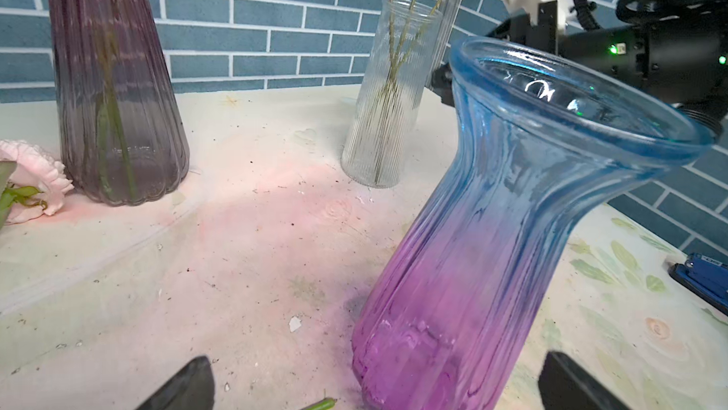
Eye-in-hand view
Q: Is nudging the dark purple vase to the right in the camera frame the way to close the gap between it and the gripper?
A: yes
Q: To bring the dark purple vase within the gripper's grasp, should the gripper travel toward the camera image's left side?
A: yes
